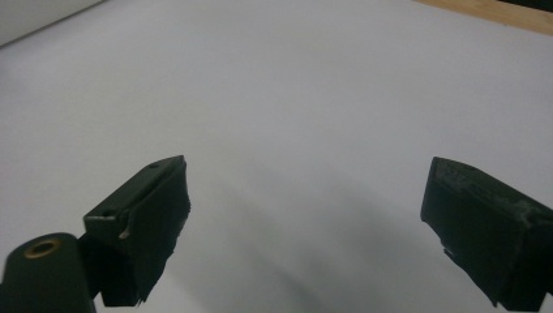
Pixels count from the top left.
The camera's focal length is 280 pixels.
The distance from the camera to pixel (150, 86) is 258mm.
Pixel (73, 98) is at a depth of 253mm.
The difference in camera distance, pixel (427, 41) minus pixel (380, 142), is 73mm.
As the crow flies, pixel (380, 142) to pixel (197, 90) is 161mm.
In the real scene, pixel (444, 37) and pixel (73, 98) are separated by 361mm, point to point.
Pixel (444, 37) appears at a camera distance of 287mm.
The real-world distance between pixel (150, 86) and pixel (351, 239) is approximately 215mm.
